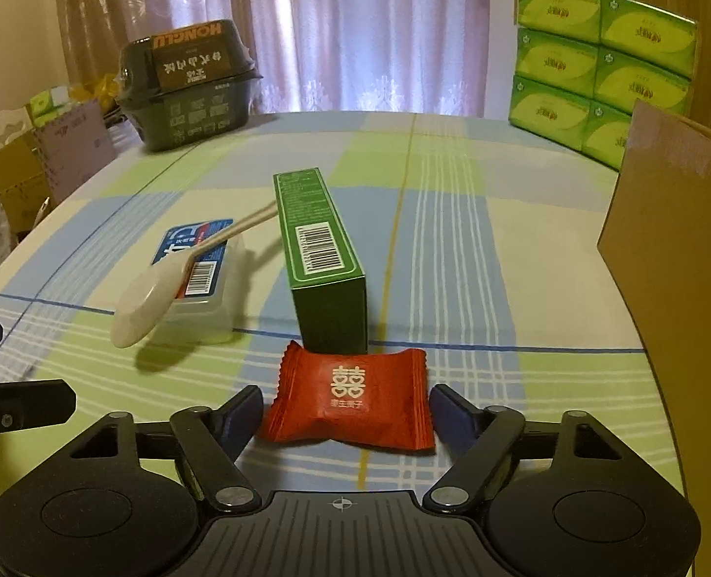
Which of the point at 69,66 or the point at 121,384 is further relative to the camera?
the point at 69,66

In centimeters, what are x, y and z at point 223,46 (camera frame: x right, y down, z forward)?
(-17.6, -33.4, 39.9)

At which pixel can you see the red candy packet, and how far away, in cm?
(350, 397), 14.5 cm

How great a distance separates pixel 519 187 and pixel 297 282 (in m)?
0.28

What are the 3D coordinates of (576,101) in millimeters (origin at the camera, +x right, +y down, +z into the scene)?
(304, -258, 389)

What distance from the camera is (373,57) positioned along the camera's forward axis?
3.853ft

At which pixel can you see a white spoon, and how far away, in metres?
(146, 307), 0.164 metres

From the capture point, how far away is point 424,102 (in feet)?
4.14

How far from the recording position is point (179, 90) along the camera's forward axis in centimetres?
39.1

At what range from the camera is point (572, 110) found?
40.1 centimetres

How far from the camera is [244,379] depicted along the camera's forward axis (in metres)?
0.18

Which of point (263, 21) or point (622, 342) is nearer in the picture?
point (622, 342)

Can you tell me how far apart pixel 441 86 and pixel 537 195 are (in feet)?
3.67

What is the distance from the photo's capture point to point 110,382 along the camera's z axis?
170 millimetres

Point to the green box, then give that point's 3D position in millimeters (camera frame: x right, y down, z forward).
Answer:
(321, 257), at (-14, -13, 156)

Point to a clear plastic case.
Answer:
[197,277]

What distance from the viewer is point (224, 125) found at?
47.6 cm

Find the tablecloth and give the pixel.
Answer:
(455, 238)

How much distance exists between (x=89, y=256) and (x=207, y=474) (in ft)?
0.98

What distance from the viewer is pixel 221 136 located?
1.556ft

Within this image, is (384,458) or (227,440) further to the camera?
(384,458)

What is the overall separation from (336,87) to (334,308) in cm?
136.9
